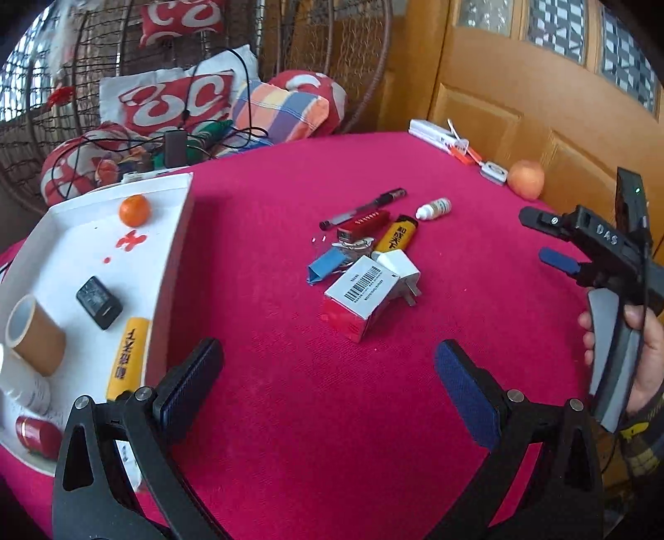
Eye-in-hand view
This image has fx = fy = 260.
Query: Depth reading at the yellow lighter at 398,239?
Result: about 23.7cm
Query: Estimate depth: the magenta cloth-covered table at 332,415.
Result: about 13.6cm
Query: what is distance of the point at 150,207 to the camera
Result: about 23.7cm
